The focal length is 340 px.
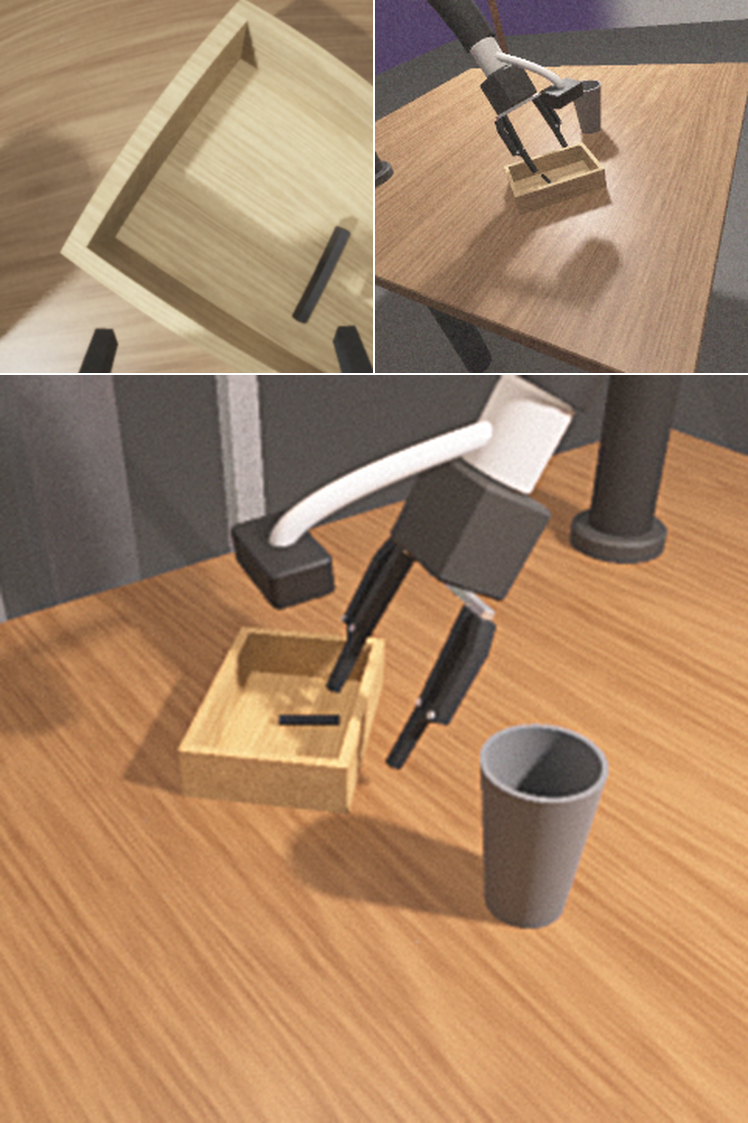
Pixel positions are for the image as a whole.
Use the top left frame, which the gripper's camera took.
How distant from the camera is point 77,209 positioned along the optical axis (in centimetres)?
14.8

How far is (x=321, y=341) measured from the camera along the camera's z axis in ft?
0.435

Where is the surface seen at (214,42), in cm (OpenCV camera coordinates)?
(0.8, -4.9, 10.9)

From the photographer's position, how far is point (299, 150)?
0.138m

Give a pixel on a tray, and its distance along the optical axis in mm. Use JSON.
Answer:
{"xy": [278, 217], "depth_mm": 138}

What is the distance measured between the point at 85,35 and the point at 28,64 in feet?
0.104

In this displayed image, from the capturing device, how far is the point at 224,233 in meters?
0.139

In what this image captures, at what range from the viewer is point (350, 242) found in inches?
5.28

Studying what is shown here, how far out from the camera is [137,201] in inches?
5.63

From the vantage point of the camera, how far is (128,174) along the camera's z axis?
0.109 meters

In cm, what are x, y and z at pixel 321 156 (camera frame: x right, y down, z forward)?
(5.7, -1.4, 13.7)

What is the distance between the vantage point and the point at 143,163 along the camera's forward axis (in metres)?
0.115
